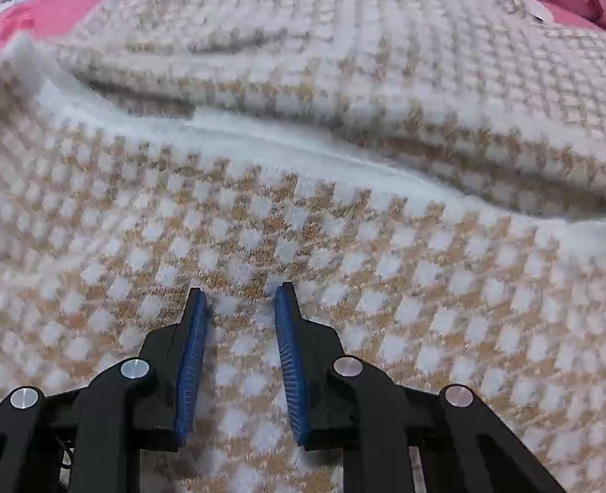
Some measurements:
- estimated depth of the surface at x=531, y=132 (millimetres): 119
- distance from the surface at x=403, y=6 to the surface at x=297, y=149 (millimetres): 131
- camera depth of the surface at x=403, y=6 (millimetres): 179
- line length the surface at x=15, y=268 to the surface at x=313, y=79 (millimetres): 151
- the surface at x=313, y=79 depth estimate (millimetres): 134
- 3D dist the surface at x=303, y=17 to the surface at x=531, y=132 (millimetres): 133
